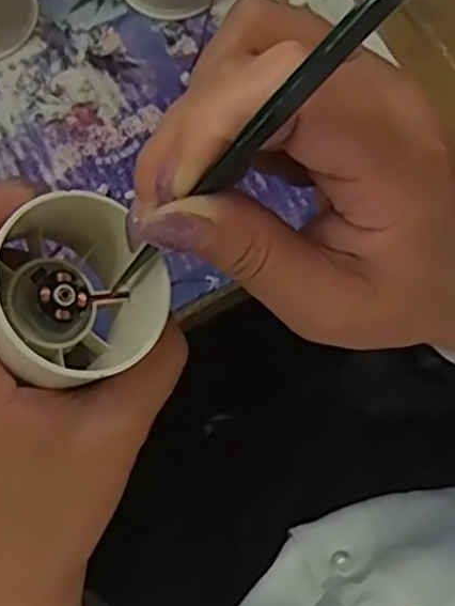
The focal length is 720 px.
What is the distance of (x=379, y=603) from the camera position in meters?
0.25

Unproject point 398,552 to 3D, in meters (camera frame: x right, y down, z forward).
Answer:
(0.065, 0.095, 0.273)

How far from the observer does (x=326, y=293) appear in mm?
189

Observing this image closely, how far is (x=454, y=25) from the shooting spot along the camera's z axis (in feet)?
1.23

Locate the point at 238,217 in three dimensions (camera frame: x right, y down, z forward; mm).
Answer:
(2, -20, 174)

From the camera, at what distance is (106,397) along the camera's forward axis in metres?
0.21

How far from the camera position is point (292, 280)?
7.27 inches

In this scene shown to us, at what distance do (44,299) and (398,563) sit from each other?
0.16 metres

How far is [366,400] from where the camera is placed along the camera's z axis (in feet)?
0.94

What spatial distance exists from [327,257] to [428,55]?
0.729ft

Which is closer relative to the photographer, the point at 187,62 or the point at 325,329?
the point at 325,329

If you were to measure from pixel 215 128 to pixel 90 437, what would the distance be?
99mm

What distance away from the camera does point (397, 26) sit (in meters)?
0.38

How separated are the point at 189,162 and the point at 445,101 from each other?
242mm

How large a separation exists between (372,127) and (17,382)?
0.11 m

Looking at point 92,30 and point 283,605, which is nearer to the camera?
point 283,605

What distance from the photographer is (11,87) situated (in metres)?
0.36

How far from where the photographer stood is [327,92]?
157 millimetres

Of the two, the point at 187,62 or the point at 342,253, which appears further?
the point at 187,62

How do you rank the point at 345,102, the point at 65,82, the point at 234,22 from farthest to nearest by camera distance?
the point at 65,82, the point at 234,22, the point at 345,102

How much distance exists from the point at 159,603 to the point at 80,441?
0.10 metres

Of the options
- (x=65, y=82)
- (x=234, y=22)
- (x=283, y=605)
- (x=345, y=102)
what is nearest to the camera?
(x=345, y=102)

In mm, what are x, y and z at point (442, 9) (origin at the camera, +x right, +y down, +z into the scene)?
(107, -147, 378)
